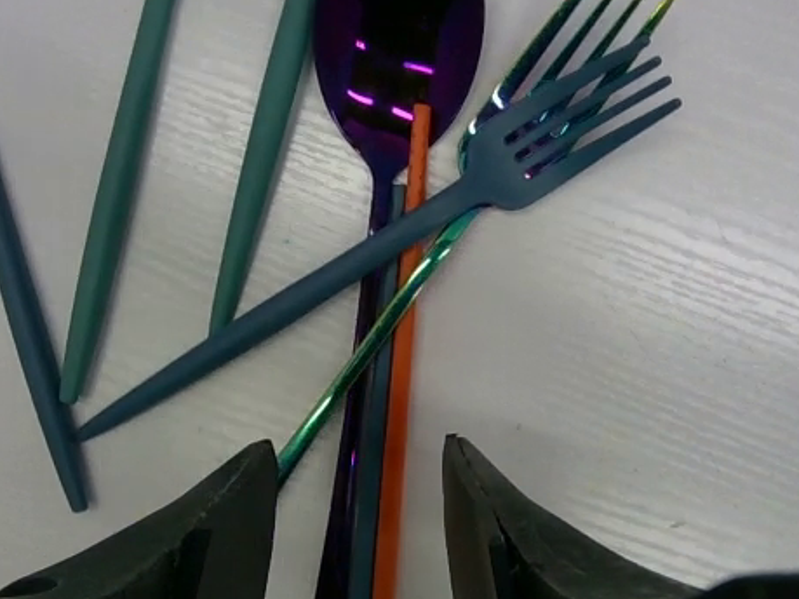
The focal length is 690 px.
By how much should the gripper move forward to bring its tips level with the purple spoon at 401,4? Roughly is fine. Answer: 0.08 m
Relative to my fingertips, how far to the side is the purple spoon at 401,4? Roughly is fine. Answer: Right: 0.01 m
